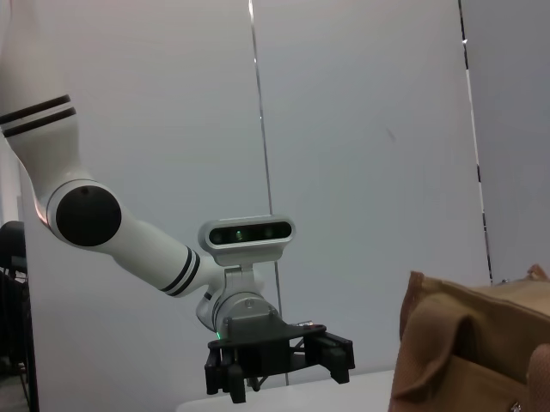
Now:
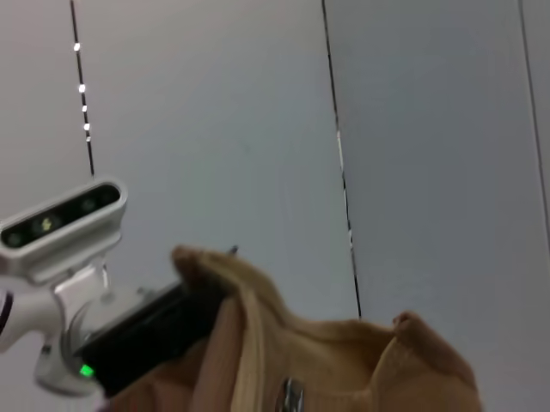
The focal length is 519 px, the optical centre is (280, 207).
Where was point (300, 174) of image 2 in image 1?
[437, 160]
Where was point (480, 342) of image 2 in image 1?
out of view
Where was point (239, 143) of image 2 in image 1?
[383, 133]
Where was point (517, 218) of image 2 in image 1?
out of view
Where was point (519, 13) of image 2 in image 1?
out of view
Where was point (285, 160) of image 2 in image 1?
[423, 147]
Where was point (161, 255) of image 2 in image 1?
[318, 228]
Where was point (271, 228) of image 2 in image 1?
[410, 208]
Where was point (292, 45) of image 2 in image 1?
[430, 46]
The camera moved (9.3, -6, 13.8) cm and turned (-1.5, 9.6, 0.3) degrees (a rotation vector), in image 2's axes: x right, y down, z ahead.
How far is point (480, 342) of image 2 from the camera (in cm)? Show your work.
Match in image 1: out of view, so can't triangulate
Depth ≈ 64.9 cm
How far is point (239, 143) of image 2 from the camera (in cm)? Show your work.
Match in image 1: (383, 133)
Lens distortion: small
With the camera's turn undone = (383, 133) rotated by (1.5, -9.6, -0.3) degrees = (295, 120)
Shift in x = 295 − 239 = 56 px
Pixels from centre = 295 − 280 = 15 px
Depth = (focal length × move right − pixels from centre × move ahead) / shift = (519 × 9.3 − 15 × 13.8) / 56 = (4826.7 − 207) / 56 = 4619.7 / 56 = 82.5 cm
